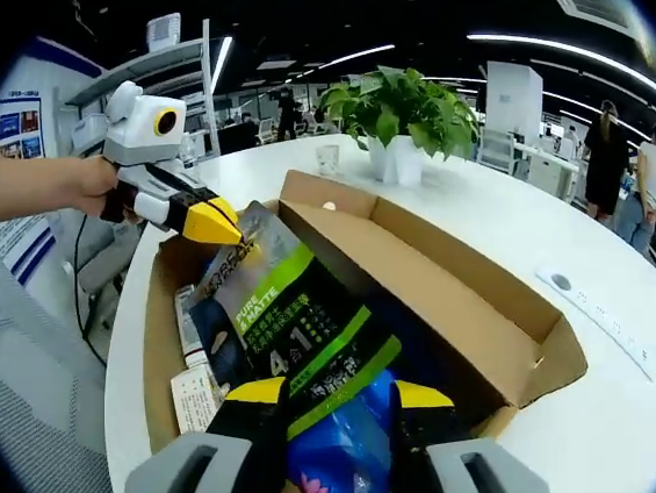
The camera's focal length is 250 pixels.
Tell me the distance from the viewpoint to the potted plant seen at x=403, y=113.
(A) 0.907 metres
(B) 0.118 metres
(C) 0.460 metres
(D) 0.233 metres
C
Which is closer: the blue packet seen at x=345, y=444, the open cardboard shoe box seen at x=467, y=305?
(A) the blue packet
(B) the open cardboard shoe box
A
Where along the depth axis is the small white carton seen at x=194, y=398, counting from the camera?
(A) 0.107 metres
(B) 0.179 metres
A
Which is farther from the spot the photo was taken from, the spot at pixel x=346, y=61 or the spot at pixel x=267, y=204?
(A) the spot at pixel x=346, y=61
(B) the spot at pixel x=267, y=204
A
Camera-to-spot at pixel x=382, y=114 range?
(A) 0.428 metres
(B) 0.791 metres
A
Need depth of the spot at pixel x=305, y=193 from the camera.
(A) 0.165 metres
(B) 0.304 metres
(C) 0.089 metres
(D) 0.049 metres
B
Which object has the greater depth, the spot at pixel x=244, y=94 or the spot at pixel x=344, y=56?
(A) the spot at pixel x=244, y=94
(B) the spot at pixel x=344, y=56
A
Please report the distance between the lens and the spot at pixel x=178, y=442.
(A) 0.021 metres
(B) 0.045 metres
(C) 0.005 metres
(D) 0.010 metres
B
